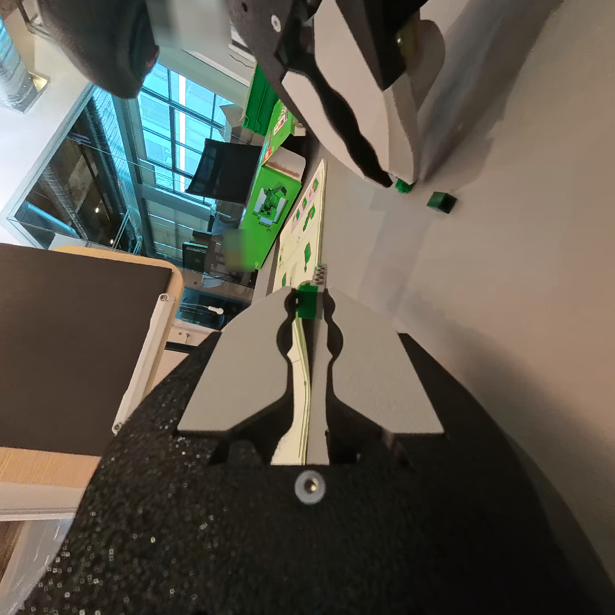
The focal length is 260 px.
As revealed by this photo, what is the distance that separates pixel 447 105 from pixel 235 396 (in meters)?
0.20

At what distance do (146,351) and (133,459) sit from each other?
0.38 m

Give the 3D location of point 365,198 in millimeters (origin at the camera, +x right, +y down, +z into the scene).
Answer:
(51, -96, 227)

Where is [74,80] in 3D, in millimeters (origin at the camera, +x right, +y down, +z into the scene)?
(-2349, -2287, 2604)

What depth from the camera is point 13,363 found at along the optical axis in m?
0.36

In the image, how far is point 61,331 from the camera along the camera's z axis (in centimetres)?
38.7

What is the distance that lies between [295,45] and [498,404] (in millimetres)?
200

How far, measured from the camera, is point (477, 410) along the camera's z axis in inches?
2.69

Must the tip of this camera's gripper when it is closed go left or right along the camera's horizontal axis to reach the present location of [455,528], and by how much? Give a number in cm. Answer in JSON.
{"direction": "right", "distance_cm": 2.5}

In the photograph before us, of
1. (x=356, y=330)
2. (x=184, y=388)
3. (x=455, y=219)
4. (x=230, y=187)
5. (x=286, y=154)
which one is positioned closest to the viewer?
(x=184, y=388)

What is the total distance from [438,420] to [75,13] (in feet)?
0.55

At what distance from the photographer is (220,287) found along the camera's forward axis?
3.96 meters

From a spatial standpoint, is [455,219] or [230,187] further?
[230,187]

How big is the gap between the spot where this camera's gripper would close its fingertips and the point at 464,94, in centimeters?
14.4

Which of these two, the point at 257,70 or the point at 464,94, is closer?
the point at 464,94

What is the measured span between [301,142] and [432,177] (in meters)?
0.43

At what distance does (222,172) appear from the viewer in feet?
4.38

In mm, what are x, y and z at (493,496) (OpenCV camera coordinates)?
(37, 38, 52)

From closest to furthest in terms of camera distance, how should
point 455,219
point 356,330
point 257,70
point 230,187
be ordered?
point 356,330 < point 455,219 < point 257,70 < point 230,187

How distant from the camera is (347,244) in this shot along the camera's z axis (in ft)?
0.78

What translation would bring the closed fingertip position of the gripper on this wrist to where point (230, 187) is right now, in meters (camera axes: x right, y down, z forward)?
(-0.387, -0.590, 1.147)

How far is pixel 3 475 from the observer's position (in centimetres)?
32.4

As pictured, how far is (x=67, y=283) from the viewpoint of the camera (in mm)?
414

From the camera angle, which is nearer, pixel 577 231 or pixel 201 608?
pixel 201 608

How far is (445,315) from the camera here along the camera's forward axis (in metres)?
0.12

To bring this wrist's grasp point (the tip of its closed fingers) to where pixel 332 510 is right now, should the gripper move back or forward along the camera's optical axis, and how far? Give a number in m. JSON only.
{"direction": "back", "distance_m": 0.097}

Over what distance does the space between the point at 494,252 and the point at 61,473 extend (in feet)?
1.68
